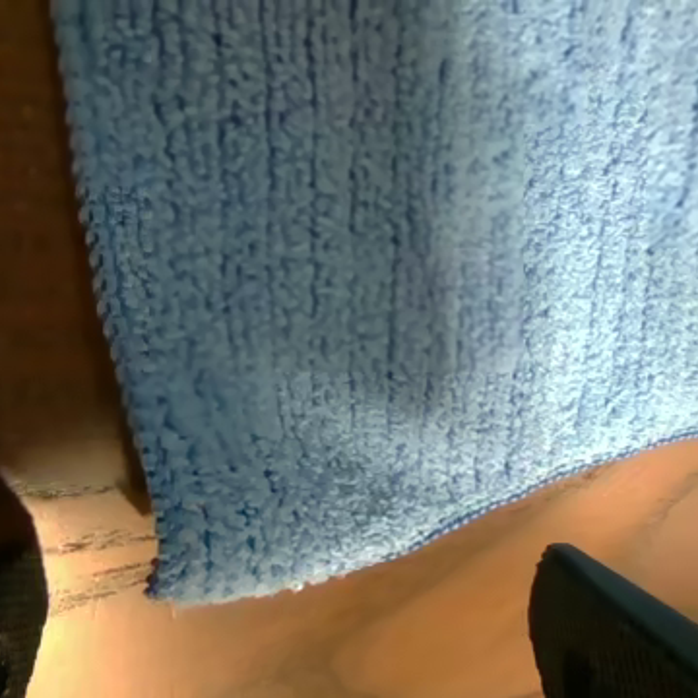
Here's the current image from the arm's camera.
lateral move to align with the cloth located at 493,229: Right by 3.9 cm
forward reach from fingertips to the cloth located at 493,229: 4.2 cm
